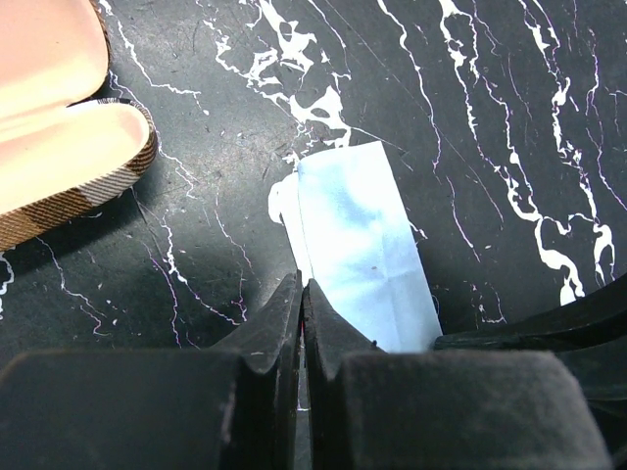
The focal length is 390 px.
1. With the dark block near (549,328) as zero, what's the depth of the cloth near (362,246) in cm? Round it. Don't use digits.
four centimetres
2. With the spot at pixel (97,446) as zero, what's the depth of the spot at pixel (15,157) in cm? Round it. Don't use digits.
eleven centimetres
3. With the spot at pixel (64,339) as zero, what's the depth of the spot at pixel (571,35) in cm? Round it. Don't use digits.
nine centimetres
